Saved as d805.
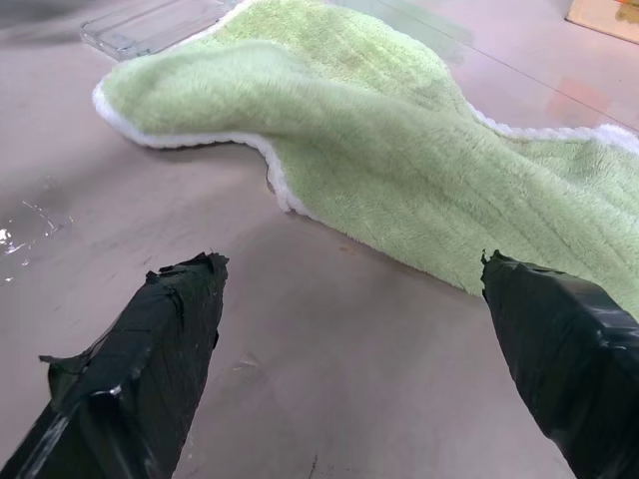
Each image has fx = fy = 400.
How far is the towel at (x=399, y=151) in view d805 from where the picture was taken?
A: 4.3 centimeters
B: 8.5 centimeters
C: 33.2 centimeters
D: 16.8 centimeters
D
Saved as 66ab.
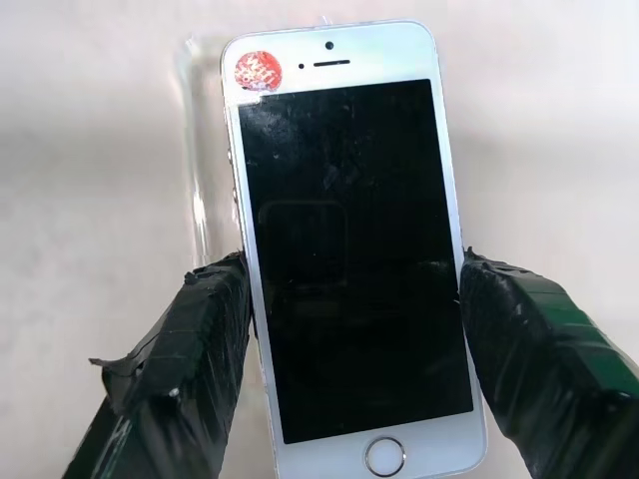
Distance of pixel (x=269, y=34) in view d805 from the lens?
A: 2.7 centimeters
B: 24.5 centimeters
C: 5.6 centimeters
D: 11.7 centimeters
B
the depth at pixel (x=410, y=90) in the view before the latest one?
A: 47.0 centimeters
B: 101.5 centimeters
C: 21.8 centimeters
C
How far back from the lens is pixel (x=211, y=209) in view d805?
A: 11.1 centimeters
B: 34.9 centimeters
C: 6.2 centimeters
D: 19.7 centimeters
D
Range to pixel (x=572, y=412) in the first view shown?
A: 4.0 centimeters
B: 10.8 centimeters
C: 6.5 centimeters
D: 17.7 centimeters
C
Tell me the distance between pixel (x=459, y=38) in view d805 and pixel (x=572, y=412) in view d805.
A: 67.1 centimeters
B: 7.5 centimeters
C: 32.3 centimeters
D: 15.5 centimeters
C
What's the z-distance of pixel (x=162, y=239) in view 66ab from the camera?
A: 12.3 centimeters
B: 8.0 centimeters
A
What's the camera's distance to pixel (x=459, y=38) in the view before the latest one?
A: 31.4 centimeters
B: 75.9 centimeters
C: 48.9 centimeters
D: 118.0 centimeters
A
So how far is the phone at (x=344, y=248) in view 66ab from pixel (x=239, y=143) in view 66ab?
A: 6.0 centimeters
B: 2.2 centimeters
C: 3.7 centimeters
C
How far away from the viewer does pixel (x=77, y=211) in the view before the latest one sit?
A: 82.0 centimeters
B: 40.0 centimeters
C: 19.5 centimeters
C
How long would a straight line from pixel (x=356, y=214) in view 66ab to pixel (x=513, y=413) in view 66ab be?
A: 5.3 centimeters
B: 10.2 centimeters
A
